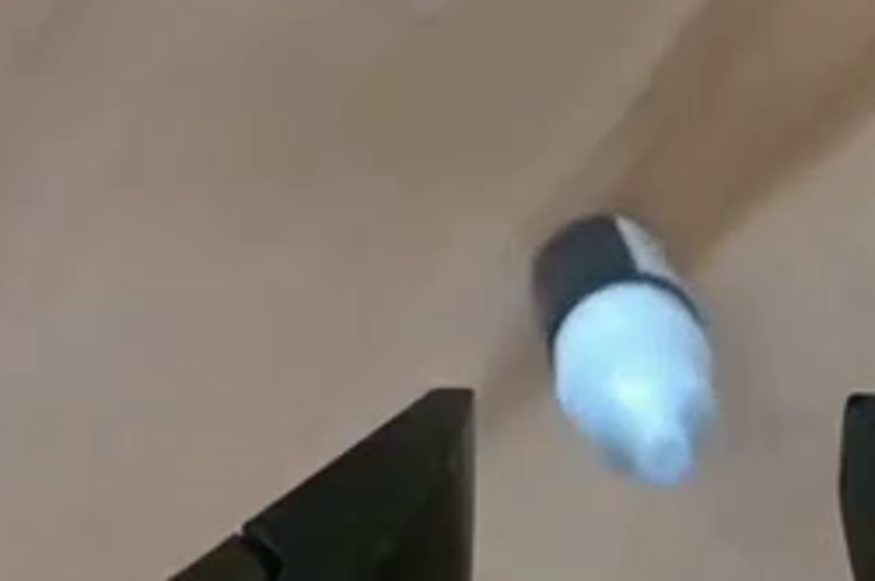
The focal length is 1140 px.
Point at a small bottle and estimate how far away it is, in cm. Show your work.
Position in the image: (624, 330)
Edges: (553, 366), (704, 334)
Size in the image = sqrt((704 - 553)^2 + (366 - 334)^2) = 154 px
Real size ≈ 1.7 cm
Distance = focal length * real size / size in the image = 1140 * 1.7 / 154 = 12.6 cm
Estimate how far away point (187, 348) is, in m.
0.15
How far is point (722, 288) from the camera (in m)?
0.16
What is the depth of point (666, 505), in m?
0.17
